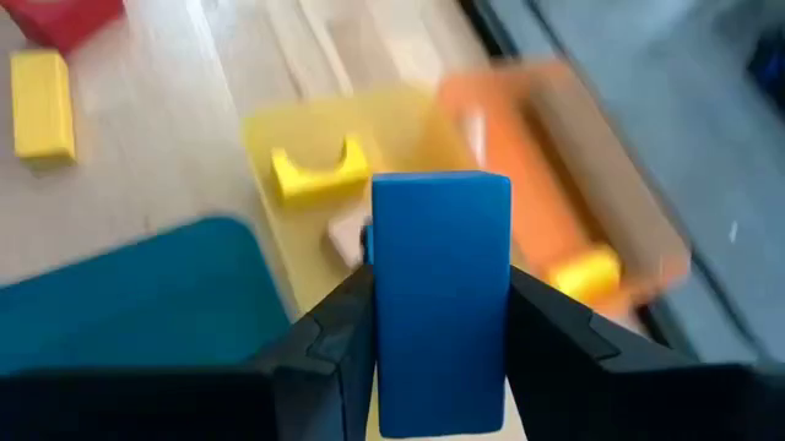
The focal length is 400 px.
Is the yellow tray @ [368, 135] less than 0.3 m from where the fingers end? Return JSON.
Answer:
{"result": true}
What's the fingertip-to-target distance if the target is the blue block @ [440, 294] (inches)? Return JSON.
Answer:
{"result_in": 0.9}
